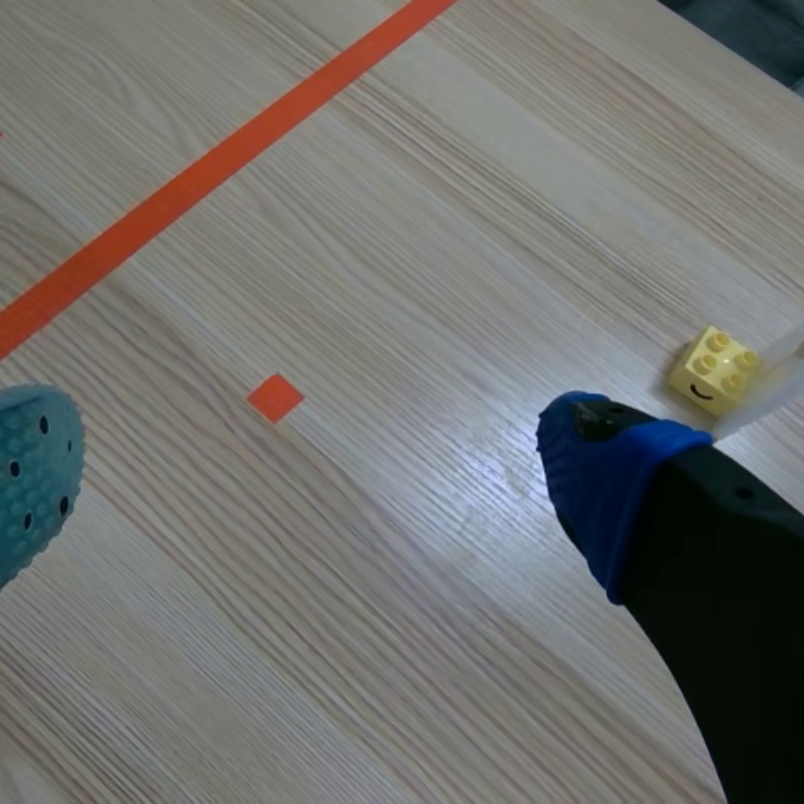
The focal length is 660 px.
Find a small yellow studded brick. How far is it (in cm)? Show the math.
Position in the image: (714, 372)
Edges: (695, 401), (735, 342)
Span in the image = sqrt((735 - 695)**2 + (401 - 342)**2) = 71 px
True span ~ 3.8 cm
Distance = focal length * true span / span in the image = 660 * 3.8 / 71 = 35.3 cm
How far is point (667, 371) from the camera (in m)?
0.355
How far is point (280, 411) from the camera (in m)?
0.316
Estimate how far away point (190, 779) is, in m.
0.256
